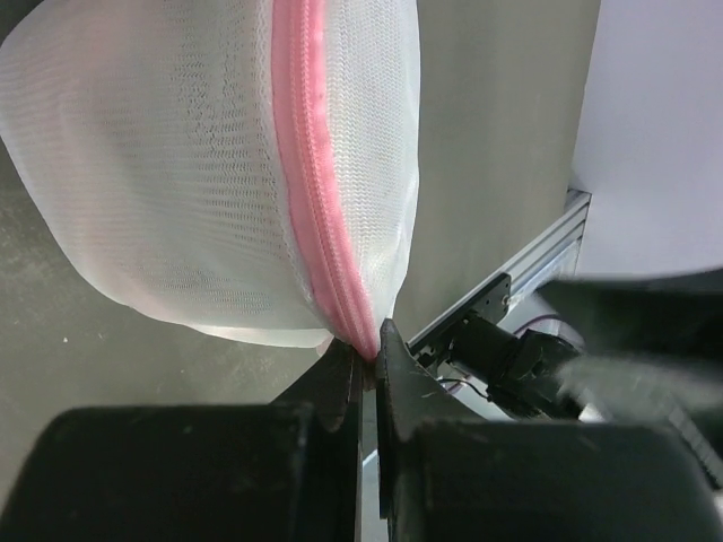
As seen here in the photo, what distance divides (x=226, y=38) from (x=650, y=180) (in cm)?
62.4

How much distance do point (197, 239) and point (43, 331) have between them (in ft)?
0.48

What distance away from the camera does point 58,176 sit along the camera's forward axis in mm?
150

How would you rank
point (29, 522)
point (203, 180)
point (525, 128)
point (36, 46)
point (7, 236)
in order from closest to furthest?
point (29, 522) → point (203, 180) → point (36, 46) → point (7, 236) → point (525, 128)

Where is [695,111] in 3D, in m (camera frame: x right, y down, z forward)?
(0.369, -0.181, 0.491)

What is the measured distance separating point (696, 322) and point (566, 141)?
15.33 inches

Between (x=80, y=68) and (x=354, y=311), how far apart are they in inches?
4.16

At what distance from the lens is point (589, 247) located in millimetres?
695

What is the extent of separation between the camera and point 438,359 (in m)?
0.49

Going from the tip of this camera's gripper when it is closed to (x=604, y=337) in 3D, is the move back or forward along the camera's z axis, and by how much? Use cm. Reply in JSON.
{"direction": "forward", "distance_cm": 5.6}

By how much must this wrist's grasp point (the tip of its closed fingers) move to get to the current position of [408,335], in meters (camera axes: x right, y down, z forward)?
(0.041, 0.047, 0.306)

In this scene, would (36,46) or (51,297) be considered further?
(51,297)

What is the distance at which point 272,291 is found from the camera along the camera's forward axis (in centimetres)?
12.2

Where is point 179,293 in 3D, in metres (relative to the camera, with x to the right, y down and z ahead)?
(-0.063, 0.007, 0.148)

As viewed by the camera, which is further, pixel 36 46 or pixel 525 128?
pixel 525 128

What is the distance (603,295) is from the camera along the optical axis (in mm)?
192

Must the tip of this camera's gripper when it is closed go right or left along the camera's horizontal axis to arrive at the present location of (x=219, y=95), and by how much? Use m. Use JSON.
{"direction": "left", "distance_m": 0.034}

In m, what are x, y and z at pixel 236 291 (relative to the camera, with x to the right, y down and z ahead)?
(-0.039, 0.006, 0.133)

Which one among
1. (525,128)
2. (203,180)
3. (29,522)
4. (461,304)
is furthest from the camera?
(461,304)

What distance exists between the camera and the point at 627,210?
2.019 ft

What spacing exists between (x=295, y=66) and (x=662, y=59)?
56.3 cm

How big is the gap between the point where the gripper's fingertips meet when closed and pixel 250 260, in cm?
5.1

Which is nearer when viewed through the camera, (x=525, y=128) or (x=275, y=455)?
(x=275, y=455)

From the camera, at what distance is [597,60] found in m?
0.53

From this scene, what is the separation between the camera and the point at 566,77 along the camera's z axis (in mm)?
466

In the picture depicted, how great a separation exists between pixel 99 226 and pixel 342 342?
0.322 ft

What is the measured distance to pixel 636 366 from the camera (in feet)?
0.53
